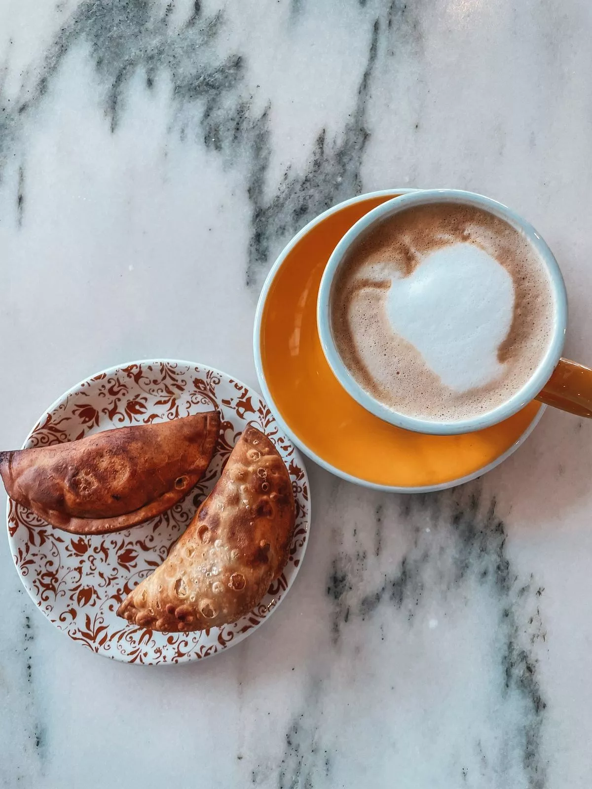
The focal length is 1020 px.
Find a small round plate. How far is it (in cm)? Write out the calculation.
Position in the image: (144, 547)
Edge pixels: (92, 651), (197, 365)
Size in the image = √((197 - 92)² + (651 - 365)²) = 305 px
Physical size ≈ 15.8 cm
Distance from the camera = focal length × physical size / size in the image = 1020 × 15.8 / 305 = 52.8 cm
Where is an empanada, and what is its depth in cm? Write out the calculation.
Position in the image: (223, 547)
Edge pixels: (165, 632), (282, 460)
Size in the image = √((282 - 165)² + (632 - 460)²) = 208 px
Physical size ≈ 10.3 cm
Distance from the camera = focal length × physical size / size in the image = 1020 × 10.3 / 208 = 50.5 cm
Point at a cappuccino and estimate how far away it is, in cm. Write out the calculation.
Position in the image: (442, 311)
Edge pixels: (331, 319), (552, 304)
Size in the image = √((552 - 331)² + (319 - 304)²) = 222 px
Physical size ≈ 9.8 cm
Distance from the camera = focal length × physical size / size in the image = 1020 × 9.8 / 222 = 45.0 cm
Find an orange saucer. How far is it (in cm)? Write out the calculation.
Position in the image: (332, 405)
Edge pixels: (271, 272), (436, 487)
Size in the image = √((436 - 271)² + (487 - 272)²) = 271 px
Physical size ≈ 13.3 cm
Distance from the camera = focal length × physical size / size in the image = 1020 × 13.3 / 271 = 50.1 cm
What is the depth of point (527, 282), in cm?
45.0
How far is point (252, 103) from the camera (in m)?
0.553
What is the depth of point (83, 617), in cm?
52.2
